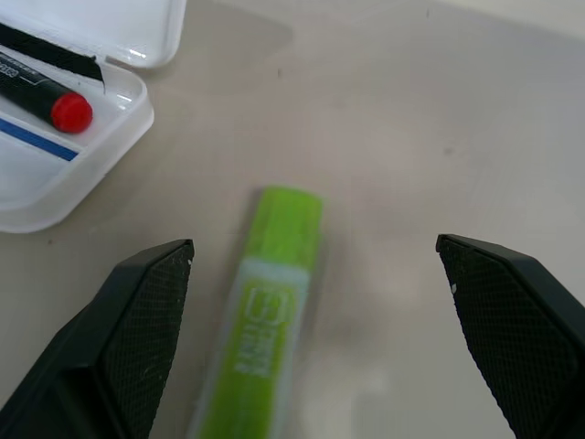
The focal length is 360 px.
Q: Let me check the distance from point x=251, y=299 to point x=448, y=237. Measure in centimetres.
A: 7.4
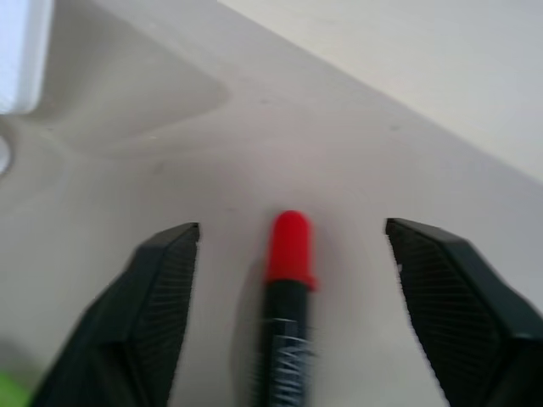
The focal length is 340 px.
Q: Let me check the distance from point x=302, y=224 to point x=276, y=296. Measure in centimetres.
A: 2.6
